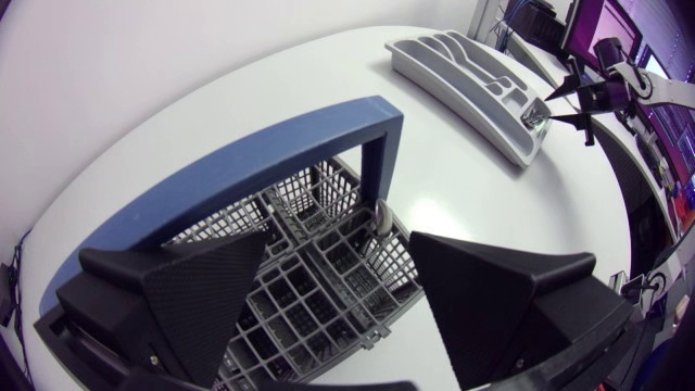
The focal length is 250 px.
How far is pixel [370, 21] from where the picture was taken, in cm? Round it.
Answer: 65cm.
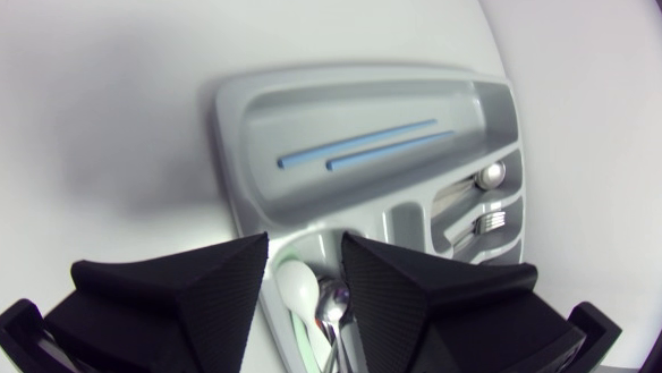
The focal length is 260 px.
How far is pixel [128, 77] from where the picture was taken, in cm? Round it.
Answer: 11cm.
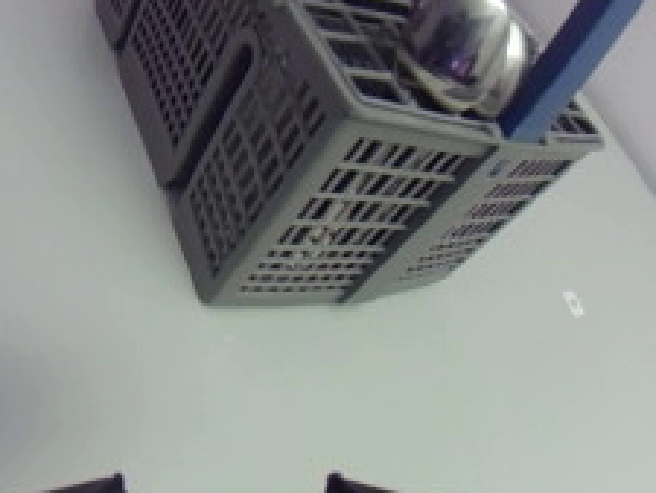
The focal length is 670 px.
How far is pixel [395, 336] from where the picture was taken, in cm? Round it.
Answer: 31cm.
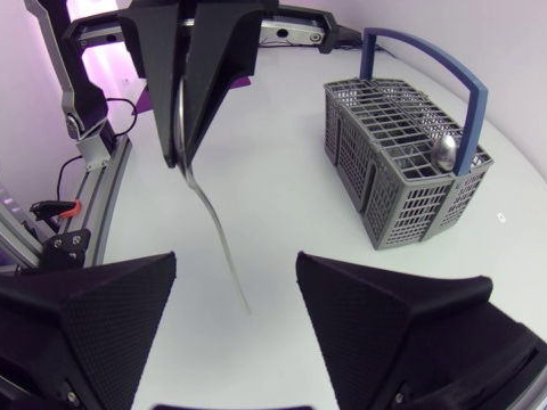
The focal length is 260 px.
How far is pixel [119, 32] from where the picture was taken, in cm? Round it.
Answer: 10cm.
